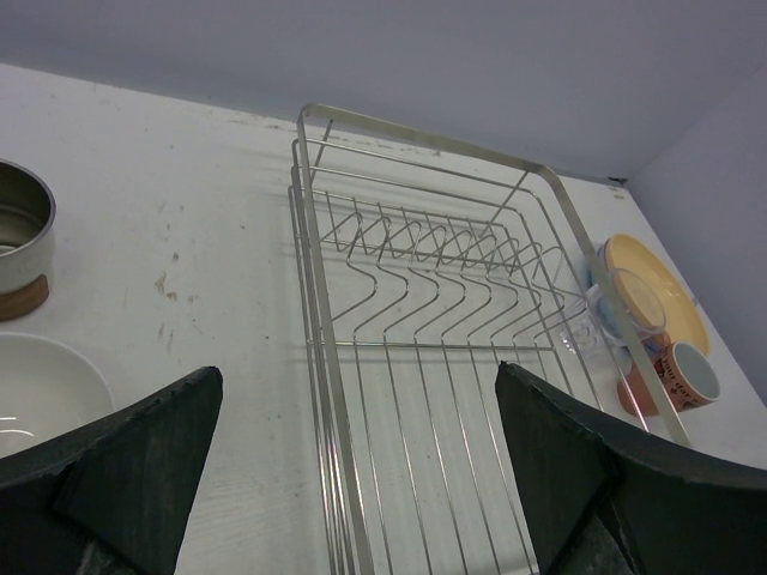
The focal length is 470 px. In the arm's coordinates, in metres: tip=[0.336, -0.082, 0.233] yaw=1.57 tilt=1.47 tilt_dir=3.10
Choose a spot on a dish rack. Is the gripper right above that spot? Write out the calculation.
Dish rack: pixel (438, 274)
Spot straight below the gripper: (240, 502)
Gap right in the image: about 0.170 m
Gap up in the image: about 0.247 m
Image right, in the arm's axes = (cos(yaw), sin(yaw)) = (cos(1.57), sin(1.57)) = (0.001, 1.000)
Image up, in the arm's axes = (-sin(yaw), cos(yaw)) = (-1.000, 0.001)
Move = gap right * image right + gap up * image up = 0.170 * (0.001, 1.000) + 0.247 * (-1.000, 0.001) = (-0.247, 0.170) m
Goal = tip + move = (0.336, -0.082) + (-0.247, 0.170) = (0.089, 0.088) m
Length of the move = sqrt((-0.247)^2 + 0.170^2) = 0.300 m
Lined up (within 0.02 m)? 0.300 >= 0.02, so no
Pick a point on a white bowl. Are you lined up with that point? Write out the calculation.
White bowl: pixel (54, 392)
Spot straight below the gripper: (240, 502)
Gap right in the image: about -0.128 m
Gap up in the image: about 0.053 m
Image right, in the arm's axes = (cos(yaw), sin(yaw)) = (cos(1.57), sin(1.57)) = (0.001, 1.000)
Image up, in the arm's axes = (-sin(yaw), cos(yaw)) = (-1.000, 0.001)
Move = gap right * image right + gap up * image up = -0.128 * (0.001, 1.000) + 0.053 * (-1.000, 0.001) = (-0.053, -0.128) m
Goal = tip + move = (0.336, -0.082) + (-0.053, -0.128) = (0.283, -0.210) m
Length of the move = sqrt((-0.053)^2 + (-0.128)^2) = 0.139 m
Lined up (within 0.02 m)? 0.139 >= 0.02, so no
